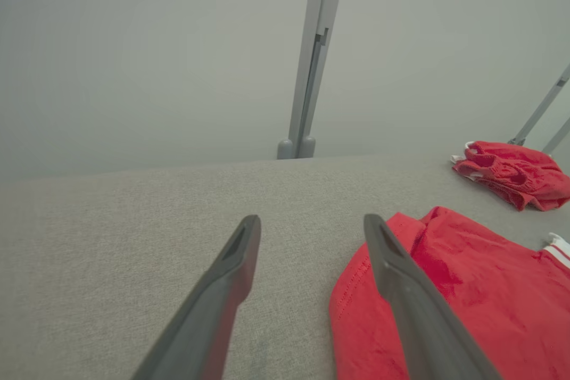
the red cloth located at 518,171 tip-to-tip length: 19 cm
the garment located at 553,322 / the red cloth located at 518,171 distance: 24 cm
